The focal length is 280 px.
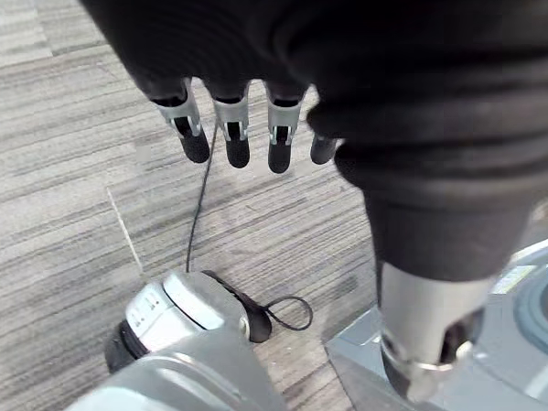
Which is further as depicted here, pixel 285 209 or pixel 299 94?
pixel 285 209

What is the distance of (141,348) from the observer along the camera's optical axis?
0.249 metres

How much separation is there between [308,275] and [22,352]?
54.0 cm

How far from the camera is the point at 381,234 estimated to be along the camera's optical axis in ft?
0.225

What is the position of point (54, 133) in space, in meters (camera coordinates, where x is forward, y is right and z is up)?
(0.564, -0.445, 0.146)

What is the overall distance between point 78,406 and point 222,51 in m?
0.174

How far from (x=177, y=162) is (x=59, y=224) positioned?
249mm

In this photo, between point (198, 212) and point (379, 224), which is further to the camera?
point (198, 212)

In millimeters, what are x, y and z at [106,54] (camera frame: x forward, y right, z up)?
(636, -380, 341)

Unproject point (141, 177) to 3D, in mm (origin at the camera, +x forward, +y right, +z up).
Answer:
(583, -279, 59)

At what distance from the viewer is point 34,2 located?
0.631 meters

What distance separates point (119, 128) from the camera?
597mm

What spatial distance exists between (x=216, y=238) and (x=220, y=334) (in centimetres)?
37.2

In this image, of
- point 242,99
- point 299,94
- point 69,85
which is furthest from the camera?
point 69,85

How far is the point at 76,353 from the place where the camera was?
18.91 inches

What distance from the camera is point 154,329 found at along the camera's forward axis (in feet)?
0.812

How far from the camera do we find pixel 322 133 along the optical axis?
0.222 feet

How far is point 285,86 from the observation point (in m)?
0.091

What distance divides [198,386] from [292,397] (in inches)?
19.33

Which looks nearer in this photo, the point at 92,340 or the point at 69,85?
the point at 92,340

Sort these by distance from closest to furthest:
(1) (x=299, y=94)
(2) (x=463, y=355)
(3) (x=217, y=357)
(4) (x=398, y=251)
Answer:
(4) (x=398, y=251), (2) (x=463, y=355), (1) (x=299, y=94), (3) (x=217, y=357)

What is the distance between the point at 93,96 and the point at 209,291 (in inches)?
21.41

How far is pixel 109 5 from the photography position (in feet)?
0.185
